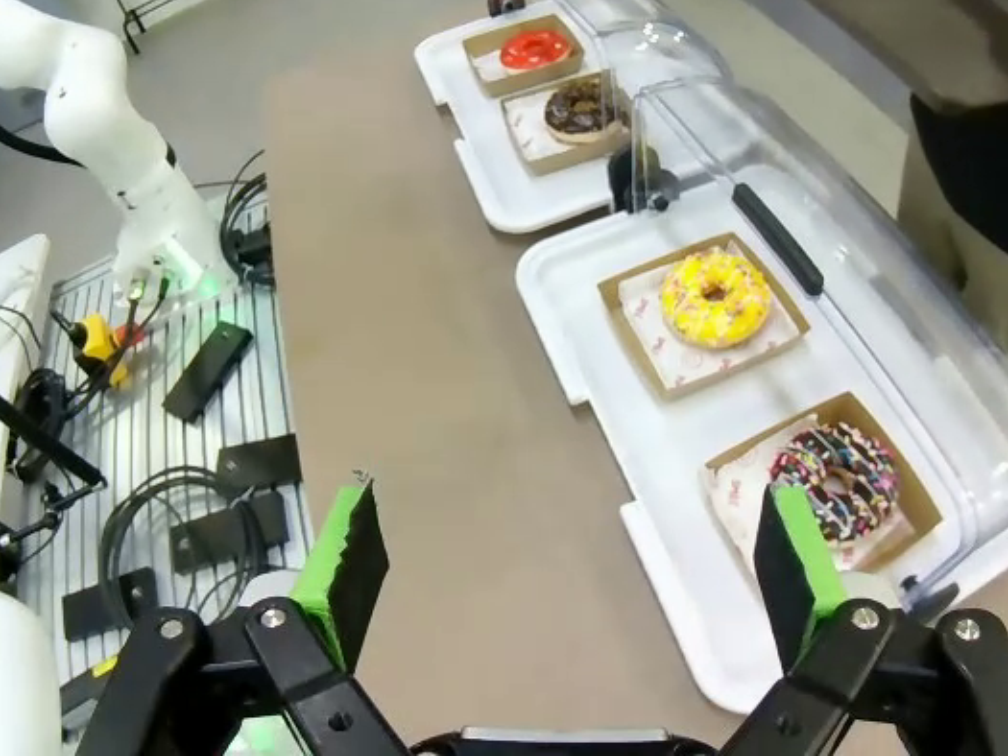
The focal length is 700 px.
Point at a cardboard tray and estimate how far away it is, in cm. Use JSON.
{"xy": [609, 290], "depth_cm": 61.7}
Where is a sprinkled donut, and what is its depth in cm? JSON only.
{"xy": [832, 449], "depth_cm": 47.0}
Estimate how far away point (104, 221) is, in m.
2.360
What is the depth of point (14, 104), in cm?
320.0
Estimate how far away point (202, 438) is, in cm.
80.7
